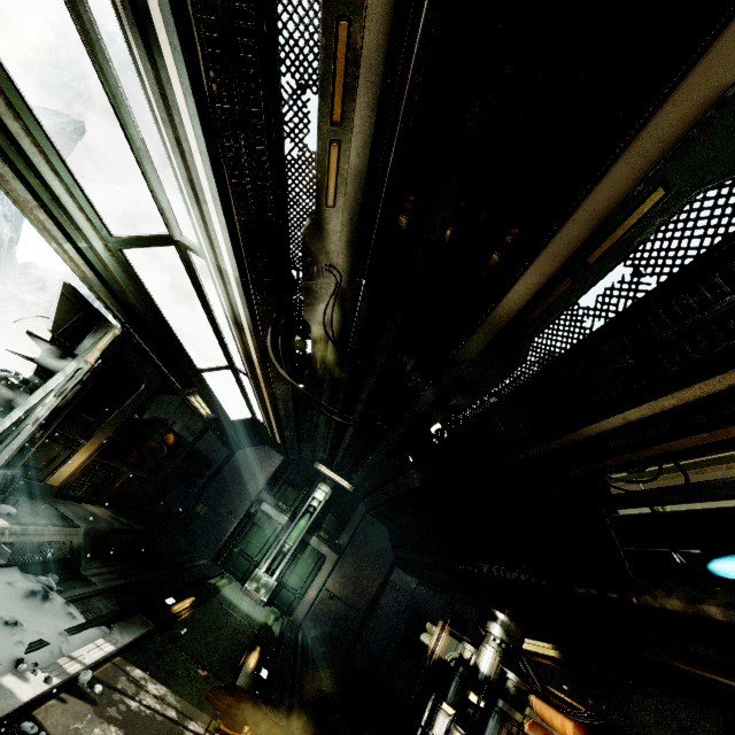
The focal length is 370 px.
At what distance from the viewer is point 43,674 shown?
3408 millimetres

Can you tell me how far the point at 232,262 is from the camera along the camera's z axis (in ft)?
13.2

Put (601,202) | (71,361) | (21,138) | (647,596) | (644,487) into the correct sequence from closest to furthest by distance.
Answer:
(601,202), (21,138), (647,596), (644,487), (71,361)

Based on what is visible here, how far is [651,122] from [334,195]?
89.3 inches

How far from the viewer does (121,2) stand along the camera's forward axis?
2.22 metres

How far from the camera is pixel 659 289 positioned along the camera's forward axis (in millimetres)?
2088

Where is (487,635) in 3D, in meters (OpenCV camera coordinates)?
(1.49, 3.34, 4.57)

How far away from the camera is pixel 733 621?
264cm

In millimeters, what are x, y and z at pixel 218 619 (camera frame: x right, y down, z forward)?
(-3160, 5356, 7809)

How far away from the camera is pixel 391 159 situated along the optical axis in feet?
10.1

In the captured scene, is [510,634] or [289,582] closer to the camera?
[510,634]

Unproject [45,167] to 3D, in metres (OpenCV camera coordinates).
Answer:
(-2.87, -1.79, 3.28)

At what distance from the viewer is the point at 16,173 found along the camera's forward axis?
3.28 meters

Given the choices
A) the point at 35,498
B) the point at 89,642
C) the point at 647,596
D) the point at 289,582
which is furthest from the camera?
the point at 289,582

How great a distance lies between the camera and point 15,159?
10.4 feet

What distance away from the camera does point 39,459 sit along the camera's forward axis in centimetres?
559

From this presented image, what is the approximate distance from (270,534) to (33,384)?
9300 millimetres

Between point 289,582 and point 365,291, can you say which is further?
point 289,582

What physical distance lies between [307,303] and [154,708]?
4.89 m

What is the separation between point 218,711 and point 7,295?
27.9 meters

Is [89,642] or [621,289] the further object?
[89,642]

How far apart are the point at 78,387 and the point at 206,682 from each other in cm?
456

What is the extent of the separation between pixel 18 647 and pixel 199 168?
4.77 meters
